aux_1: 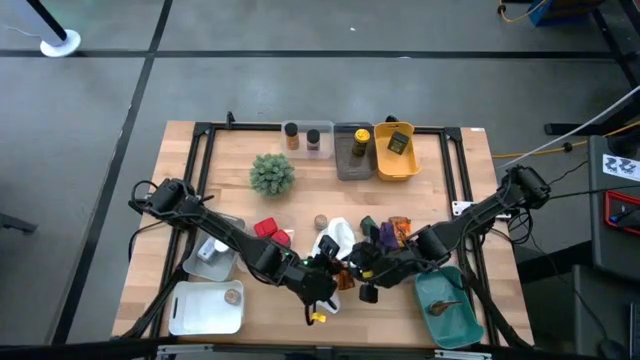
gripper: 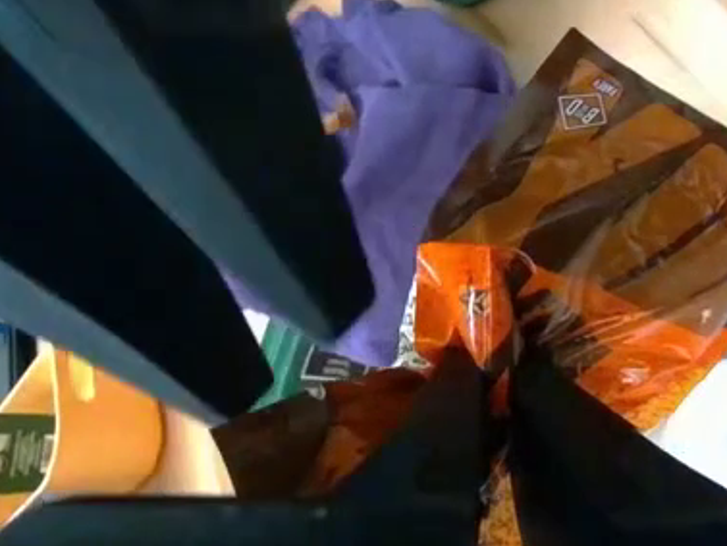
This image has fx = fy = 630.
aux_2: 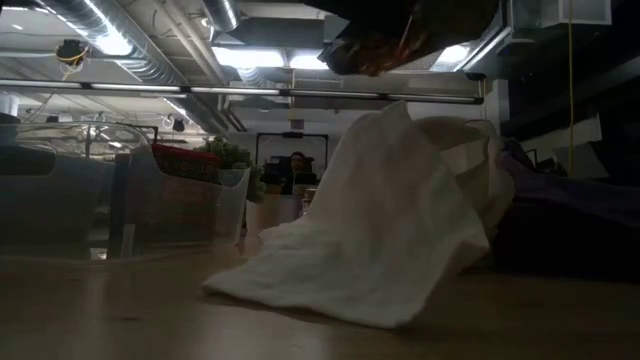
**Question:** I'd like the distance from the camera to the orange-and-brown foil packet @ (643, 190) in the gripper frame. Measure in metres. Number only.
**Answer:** 0.101

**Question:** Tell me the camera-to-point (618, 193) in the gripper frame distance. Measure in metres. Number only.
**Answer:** 0.101

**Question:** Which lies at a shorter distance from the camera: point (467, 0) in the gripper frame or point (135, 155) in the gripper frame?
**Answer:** point (135, 155) in the gripper frame

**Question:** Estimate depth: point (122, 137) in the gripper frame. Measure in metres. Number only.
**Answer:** 0.066

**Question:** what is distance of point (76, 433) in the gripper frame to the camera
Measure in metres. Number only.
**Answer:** 0.406

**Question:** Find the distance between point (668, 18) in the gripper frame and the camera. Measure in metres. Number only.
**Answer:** 0.258

